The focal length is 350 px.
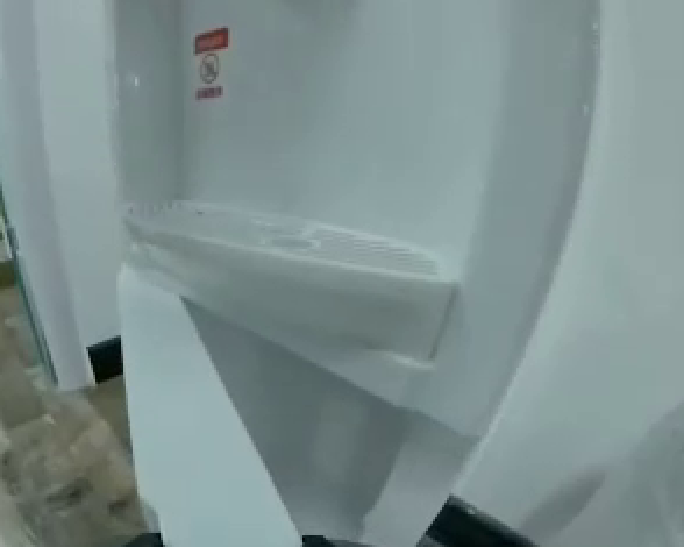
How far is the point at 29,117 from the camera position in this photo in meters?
0.478

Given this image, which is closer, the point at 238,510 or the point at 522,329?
the point at 238,510

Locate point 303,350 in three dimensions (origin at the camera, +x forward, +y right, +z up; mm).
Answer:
(164, -17, -36)

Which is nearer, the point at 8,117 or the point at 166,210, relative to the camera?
the point at 166,210

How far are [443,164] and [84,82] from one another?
73.1 cm

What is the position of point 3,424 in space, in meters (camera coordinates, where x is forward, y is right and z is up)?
(0.467, -0.702, -0.286)

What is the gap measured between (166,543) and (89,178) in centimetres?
74.6

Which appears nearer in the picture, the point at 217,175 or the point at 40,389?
the point at 217,175

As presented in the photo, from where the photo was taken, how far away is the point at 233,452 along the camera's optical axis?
102 millimetres

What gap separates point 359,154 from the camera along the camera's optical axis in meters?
0.170

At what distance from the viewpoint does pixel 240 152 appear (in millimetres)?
213

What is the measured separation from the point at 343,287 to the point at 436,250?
0.041m

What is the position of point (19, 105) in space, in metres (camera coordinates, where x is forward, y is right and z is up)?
(0.460, -0.529, 0.347)

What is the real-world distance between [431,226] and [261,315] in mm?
86

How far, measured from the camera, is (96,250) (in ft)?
2.086

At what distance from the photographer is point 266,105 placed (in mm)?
196

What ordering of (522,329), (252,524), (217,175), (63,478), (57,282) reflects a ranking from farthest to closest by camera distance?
(57,282) → (63,478) → (217,175) → (522,329) → (252,524)

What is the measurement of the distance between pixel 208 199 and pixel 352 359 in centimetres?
15.5

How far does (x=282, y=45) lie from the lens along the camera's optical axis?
18.2 centimetres

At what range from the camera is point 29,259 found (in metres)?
0.519

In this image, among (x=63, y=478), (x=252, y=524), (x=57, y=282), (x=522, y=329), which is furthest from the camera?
(x=57, y=282)

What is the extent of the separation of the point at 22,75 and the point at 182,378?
71.4cm

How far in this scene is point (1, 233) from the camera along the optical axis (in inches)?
46.13
